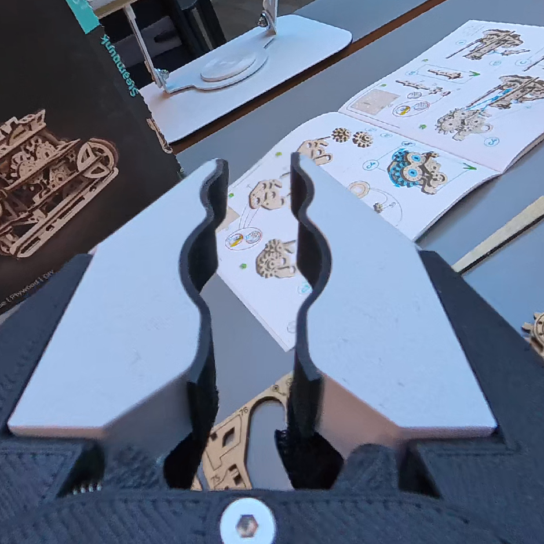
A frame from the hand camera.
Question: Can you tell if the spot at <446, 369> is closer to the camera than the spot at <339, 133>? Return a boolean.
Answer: true

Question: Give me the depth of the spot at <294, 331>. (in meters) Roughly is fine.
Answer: 0.23 m

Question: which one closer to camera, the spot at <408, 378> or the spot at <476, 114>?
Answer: the spot at <408, 378>

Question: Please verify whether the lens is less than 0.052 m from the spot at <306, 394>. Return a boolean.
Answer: false

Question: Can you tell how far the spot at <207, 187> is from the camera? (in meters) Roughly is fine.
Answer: 0.11 m

